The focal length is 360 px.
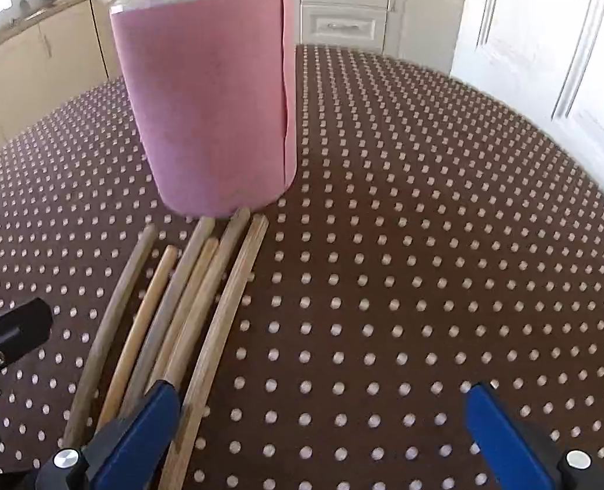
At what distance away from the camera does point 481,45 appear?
0.57m

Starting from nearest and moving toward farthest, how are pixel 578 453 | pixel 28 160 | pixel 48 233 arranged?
pixel 578 453
pixel 48 233
pixel 28 160

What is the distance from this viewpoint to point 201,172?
0.505 ft

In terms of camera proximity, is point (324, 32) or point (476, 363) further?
point (324, 32)

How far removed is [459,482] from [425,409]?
0.095 ft

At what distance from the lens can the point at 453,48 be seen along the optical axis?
1400 mm

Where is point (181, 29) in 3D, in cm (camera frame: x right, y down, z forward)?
(-4.3, -7.6, 10.5)

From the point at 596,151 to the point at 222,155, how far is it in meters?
0.40

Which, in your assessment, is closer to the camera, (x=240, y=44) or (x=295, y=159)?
(x=240, y=44)

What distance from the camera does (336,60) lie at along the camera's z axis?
1.067 ft

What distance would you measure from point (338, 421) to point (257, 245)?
0.08 metres

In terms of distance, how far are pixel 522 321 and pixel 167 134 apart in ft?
0.56

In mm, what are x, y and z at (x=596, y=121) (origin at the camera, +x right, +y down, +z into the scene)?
(335, -157, 295)

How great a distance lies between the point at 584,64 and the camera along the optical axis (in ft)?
0.97

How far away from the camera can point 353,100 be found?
25.9cm

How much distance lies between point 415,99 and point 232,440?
0.880 ft

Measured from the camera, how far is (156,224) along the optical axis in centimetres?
17.1

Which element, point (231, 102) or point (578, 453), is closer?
point (578, 453)

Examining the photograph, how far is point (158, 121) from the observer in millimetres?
136

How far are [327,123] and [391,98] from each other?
0.237 ft

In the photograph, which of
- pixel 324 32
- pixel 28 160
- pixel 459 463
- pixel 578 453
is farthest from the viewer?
pixel 324 32

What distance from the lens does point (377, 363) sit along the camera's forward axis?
0.399ft

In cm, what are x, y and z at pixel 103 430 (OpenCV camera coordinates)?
(-5.3, 4.7, 7.5)
